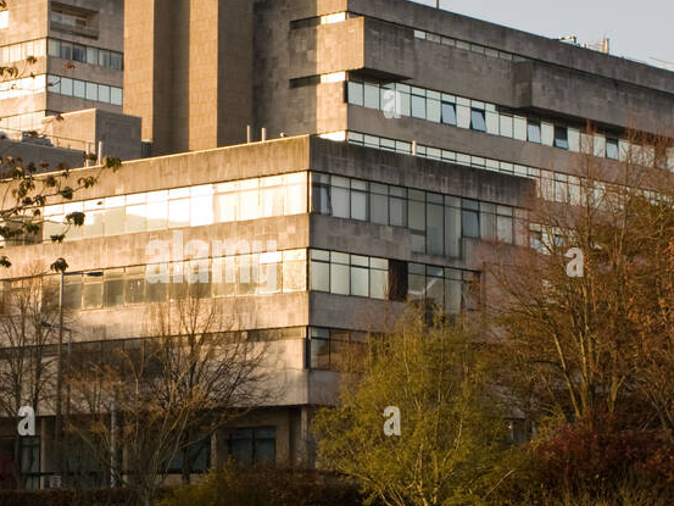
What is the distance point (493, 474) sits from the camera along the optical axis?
47.2m

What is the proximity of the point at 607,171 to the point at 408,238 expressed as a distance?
13077 mm

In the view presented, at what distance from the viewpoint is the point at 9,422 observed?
75.7 metres

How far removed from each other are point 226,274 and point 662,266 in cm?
2526

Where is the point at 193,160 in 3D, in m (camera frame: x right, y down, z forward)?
(-6.35, -4.09, 76.77)

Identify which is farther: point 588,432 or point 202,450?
point 202,450

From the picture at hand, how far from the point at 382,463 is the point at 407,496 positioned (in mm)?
1932

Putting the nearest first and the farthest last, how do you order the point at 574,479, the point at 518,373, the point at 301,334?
the point at 574,479 → the point at 518,373 → the point at 301,334

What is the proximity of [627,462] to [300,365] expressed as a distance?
28396 mm

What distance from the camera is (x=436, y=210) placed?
258ft

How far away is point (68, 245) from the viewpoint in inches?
3030

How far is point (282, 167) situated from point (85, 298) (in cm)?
1133

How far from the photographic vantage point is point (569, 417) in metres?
58.6

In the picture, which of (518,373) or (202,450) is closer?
(518,373)

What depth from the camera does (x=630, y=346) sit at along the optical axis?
177 feet

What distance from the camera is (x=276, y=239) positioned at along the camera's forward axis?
7346cm

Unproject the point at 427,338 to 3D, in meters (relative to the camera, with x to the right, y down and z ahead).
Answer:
(2.63, 2.50, 51.11)

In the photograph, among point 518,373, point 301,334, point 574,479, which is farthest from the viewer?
point 301,334

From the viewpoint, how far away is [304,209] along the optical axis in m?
73.0

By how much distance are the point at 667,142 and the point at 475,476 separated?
21903 millimetres

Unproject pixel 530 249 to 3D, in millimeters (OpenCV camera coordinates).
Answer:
(6722, -115, 61260)

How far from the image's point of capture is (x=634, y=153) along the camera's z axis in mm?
62383

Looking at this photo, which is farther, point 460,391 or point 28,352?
point 28,352
